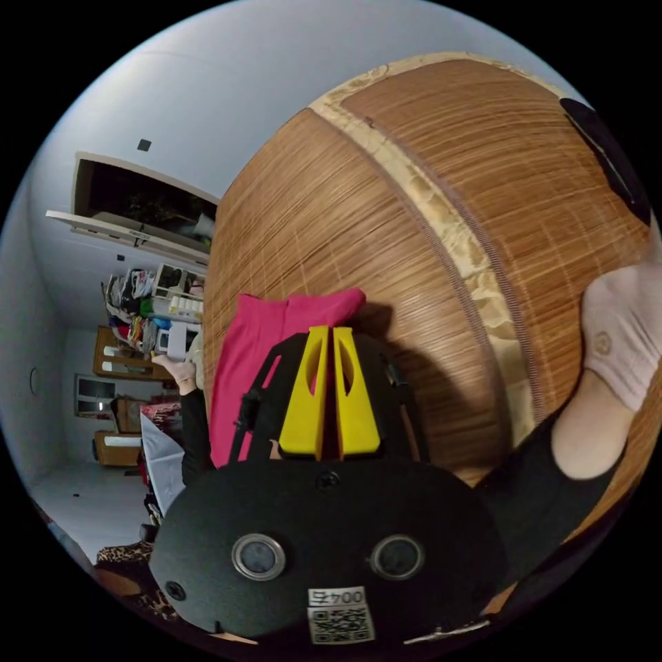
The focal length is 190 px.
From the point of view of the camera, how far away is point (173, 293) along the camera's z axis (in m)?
2.32

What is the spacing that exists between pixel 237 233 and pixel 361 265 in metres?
0.74

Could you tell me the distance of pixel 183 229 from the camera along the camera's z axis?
2773mm

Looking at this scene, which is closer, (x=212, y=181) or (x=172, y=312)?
(x=212, y=181)

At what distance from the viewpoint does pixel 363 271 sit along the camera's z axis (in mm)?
343

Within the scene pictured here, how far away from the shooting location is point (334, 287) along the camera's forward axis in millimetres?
384

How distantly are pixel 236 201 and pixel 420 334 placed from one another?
1246 millimetres

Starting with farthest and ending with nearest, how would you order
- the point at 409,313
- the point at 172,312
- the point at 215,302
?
the point at 172,312, the point at 215,302, the point at 409,313

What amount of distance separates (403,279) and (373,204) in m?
0.19

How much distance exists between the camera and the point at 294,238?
1.600ft

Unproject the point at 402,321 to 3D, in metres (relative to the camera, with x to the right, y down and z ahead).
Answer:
(0.116, -0.023, 0.291)

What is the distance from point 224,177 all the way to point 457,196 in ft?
7.17

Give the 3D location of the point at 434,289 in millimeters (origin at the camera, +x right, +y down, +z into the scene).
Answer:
(159, -71, 261)

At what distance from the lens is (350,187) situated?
0.38 m

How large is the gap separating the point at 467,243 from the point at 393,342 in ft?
0.65

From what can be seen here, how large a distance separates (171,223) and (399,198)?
424.8 centimetres

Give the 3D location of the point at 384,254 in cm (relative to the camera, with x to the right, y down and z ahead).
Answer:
(9.9, -14.6, 31.9)

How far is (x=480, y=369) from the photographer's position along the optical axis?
211 mm

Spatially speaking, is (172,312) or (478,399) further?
(172,312)

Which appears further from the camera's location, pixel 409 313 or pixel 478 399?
pixel 409 313

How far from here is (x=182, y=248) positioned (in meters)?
1.50

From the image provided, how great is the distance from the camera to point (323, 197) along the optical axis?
17.27 inches

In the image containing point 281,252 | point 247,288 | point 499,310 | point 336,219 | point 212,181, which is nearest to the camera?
point 499,310
